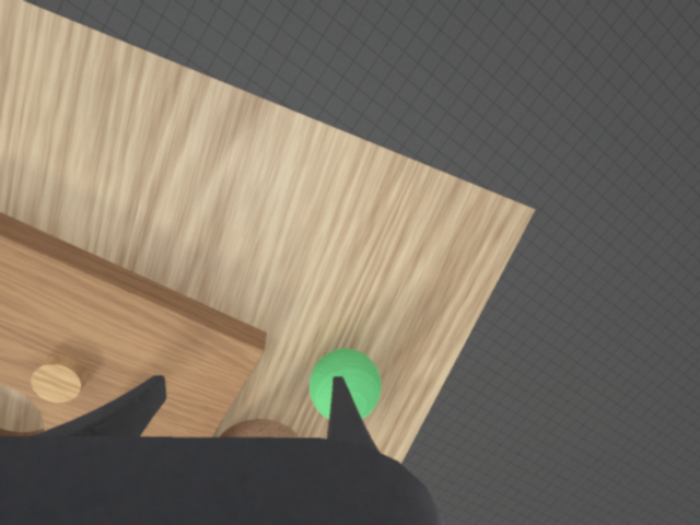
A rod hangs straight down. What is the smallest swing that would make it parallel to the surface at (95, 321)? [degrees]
About 90°.
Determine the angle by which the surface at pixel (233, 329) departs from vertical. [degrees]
About 0°.
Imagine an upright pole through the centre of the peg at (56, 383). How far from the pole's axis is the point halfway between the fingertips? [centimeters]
About 10.9 centimeters.
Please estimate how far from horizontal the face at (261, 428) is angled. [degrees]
About 83°.
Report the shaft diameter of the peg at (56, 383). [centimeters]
About 2.2 centimeters.
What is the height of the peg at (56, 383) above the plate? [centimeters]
About 0.9 centimeters.
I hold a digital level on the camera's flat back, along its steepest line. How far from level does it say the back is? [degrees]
About 22°.
